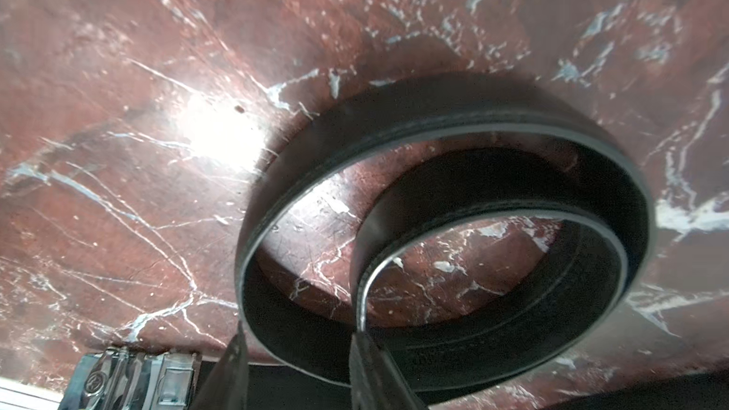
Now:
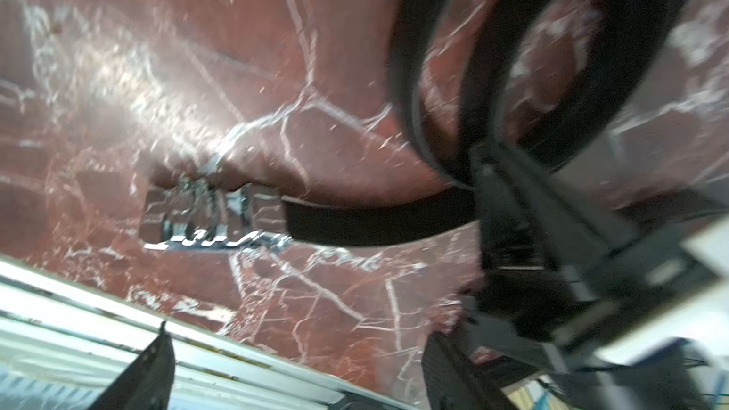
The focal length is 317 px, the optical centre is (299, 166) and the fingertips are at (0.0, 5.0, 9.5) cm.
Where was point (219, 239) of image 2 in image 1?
out of view
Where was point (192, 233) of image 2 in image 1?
out of view
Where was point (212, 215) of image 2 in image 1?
[121, 394]
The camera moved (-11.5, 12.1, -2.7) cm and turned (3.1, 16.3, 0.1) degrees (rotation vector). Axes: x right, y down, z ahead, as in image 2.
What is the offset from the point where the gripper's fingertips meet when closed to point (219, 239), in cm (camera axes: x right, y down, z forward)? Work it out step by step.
Same point in image 1: out of view, so can't triangulate
Estimated depth ~ 17.4 cm
Right of the camera ~ -4.4 cm
Down from the camera ~ 3.8 cm
From the fingertips = (right, down, depth) - fingertips = (-4.4, 3.8, 17.4) - (0.0, 5.0, 9.5) = (-4.4, -1.2, 7.9) cm
Would closing now pinch that exact spot? no
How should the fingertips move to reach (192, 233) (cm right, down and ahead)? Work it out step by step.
Same point in image 1: out of view, so can't triangulate
Estimated depth ~ 17.0 cm
Right of the camera ~ -5.8 cm
Down from the camera ~ 3.4 cm
From the fingertips = (right, down, depth) - fingertips = (-5.8, 3.4, 17.0) - (0.0, 5.0, 9.5) = (-5.8, -1.6, 7.5) cm
Would closing now pinch that exact spot? no
